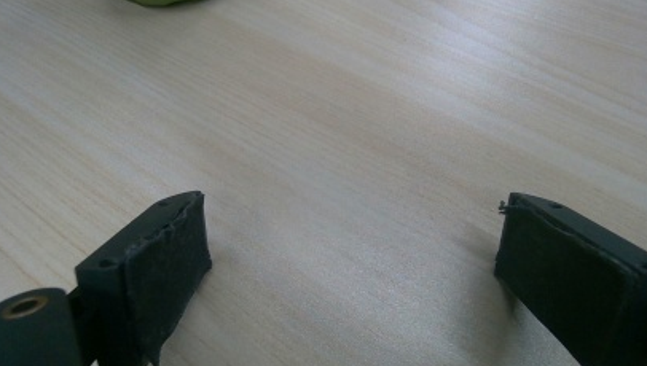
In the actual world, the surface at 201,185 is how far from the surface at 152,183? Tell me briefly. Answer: roughly 0.017 m
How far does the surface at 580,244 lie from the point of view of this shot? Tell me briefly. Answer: About 0.063 m from the camera.
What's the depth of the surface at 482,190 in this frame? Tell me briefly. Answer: The surface at 482,190 sits about 0.115 m away.
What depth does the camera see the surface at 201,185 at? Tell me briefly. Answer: It's roughly 0.114 m from the lens.
